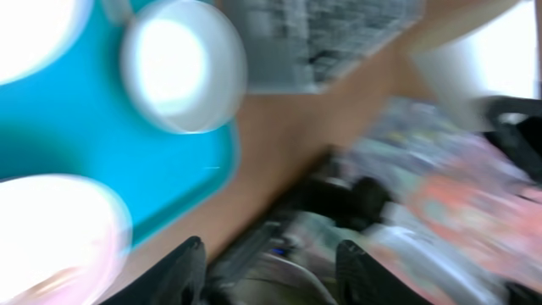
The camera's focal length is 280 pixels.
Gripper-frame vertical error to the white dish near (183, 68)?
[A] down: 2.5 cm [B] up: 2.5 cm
B
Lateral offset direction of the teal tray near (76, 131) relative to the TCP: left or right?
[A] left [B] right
A
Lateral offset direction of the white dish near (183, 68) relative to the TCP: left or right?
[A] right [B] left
B
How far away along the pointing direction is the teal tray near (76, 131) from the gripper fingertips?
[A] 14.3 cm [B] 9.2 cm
A
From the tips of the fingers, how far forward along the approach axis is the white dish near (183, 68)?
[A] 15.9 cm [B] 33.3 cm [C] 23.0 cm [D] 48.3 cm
C
